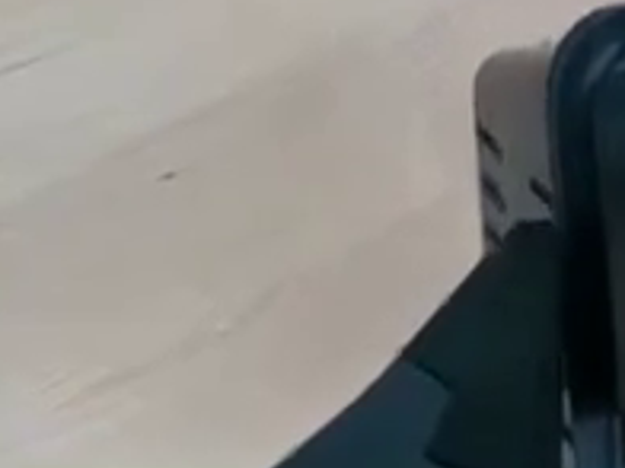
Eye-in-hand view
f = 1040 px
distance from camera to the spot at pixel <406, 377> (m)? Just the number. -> 0.073
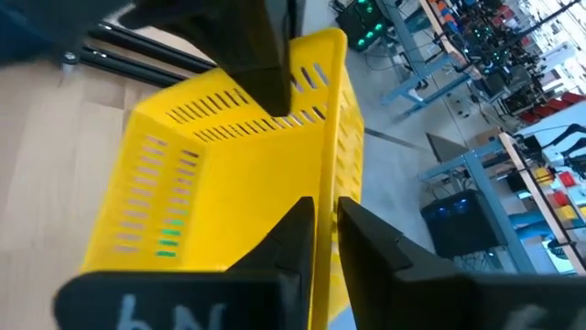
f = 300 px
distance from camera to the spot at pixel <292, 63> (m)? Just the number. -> 0.144
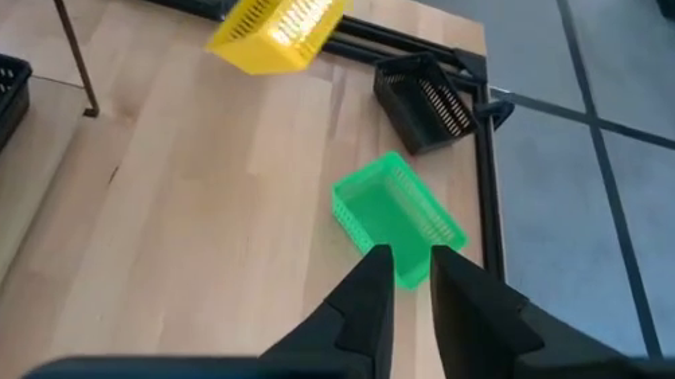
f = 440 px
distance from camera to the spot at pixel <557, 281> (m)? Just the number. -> 1.548
